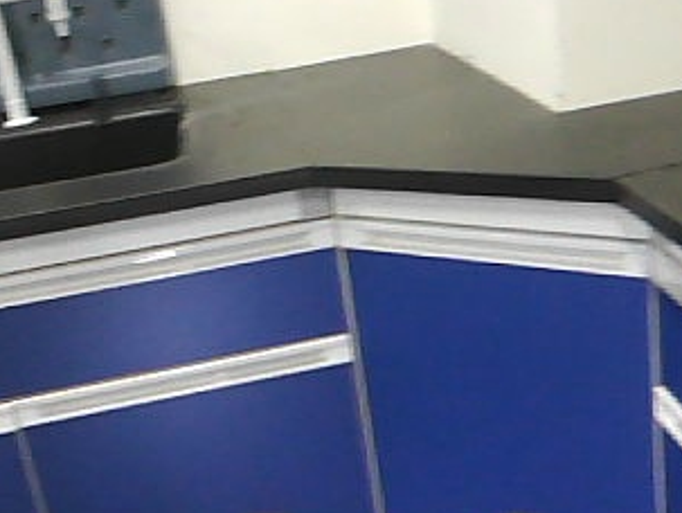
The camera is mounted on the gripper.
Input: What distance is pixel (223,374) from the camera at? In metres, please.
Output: 1.315 metres.
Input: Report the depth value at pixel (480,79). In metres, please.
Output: 1.550 metres.
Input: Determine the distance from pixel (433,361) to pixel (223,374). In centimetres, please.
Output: 25.4 centimetres.
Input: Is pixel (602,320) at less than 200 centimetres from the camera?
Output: Yes.
